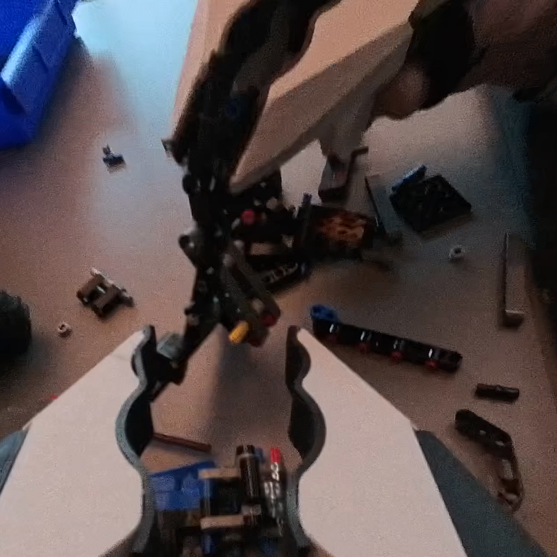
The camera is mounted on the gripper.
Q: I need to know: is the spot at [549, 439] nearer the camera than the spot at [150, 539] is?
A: No.
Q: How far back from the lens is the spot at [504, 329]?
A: 230 mm.
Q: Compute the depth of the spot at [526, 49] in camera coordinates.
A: 254 mm.
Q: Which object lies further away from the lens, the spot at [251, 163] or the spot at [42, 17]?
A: The spot at [42, 17].
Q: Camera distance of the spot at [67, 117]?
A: 432 mm.
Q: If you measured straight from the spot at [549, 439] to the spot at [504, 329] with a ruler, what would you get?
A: 56 mm.
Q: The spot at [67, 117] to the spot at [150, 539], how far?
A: 445 mm.
